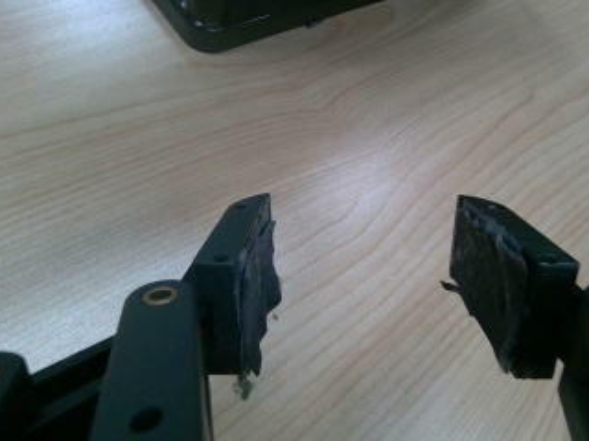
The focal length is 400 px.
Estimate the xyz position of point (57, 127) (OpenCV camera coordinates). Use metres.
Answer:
(-0.089, -0.035, 0.157)

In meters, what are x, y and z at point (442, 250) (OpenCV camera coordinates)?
(0.067, 0.014, 0.176)

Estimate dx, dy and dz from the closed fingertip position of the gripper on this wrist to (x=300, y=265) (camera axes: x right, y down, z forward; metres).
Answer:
(-0.015, 0.016, 0.047)

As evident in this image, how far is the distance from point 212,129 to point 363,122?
7.3 cm

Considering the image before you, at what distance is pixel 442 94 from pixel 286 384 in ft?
0.574

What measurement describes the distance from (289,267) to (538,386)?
4.56 inches

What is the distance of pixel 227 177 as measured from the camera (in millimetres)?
166

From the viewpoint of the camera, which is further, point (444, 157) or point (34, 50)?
point (444, 157)

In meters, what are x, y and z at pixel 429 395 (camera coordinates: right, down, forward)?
(0.051, 0.066, 0.147)

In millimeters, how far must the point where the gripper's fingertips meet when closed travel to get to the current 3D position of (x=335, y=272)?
52

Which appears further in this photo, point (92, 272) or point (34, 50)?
point (34, 50)

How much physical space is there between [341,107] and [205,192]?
0.269 feet

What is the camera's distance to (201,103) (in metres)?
0.178

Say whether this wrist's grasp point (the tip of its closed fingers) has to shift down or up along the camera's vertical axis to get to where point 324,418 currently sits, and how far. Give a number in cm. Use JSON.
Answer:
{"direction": "down", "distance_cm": 6.6}

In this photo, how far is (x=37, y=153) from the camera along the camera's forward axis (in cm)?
15.1

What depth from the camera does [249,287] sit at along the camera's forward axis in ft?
0.276

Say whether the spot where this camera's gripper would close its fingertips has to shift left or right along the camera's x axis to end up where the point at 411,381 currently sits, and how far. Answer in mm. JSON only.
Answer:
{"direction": "right", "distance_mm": 26}

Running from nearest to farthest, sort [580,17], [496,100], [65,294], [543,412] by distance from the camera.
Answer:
[65,294] → [543,412] → [496,100] → [580,17]

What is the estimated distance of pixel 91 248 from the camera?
141 mm

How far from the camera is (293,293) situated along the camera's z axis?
152 millimetres

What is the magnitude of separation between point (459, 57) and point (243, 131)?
0.151 metres

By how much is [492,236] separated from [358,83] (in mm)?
144

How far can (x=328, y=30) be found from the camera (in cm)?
21.8

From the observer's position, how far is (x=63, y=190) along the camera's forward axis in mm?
148

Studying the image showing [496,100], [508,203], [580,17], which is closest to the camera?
[508,203]

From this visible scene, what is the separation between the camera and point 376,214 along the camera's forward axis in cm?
17.5

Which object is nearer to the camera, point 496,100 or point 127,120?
point 127,120
